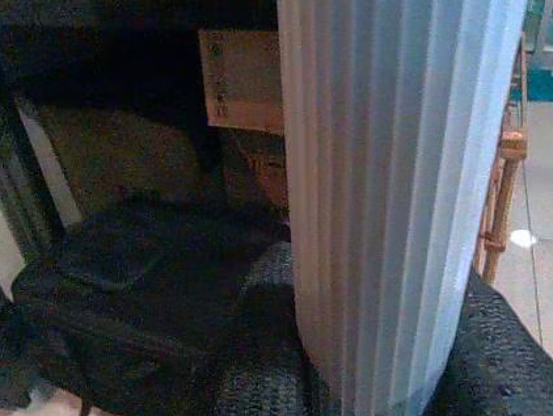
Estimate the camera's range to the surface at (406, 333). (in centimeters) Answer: Close to 6.0cm.
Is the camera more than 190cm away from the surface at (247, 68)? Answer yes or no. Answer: No.
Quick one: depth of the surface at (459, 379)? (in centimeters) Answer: Roughly 6.5cm.
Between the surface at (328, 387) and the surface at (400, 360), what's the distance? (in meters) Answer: That's roughly 0.012m.
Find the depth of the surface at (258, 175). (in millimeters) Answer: The camera is 1094mm from the surface at (258, 175).
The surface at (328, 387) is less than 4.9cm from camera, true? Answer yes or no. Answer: No.
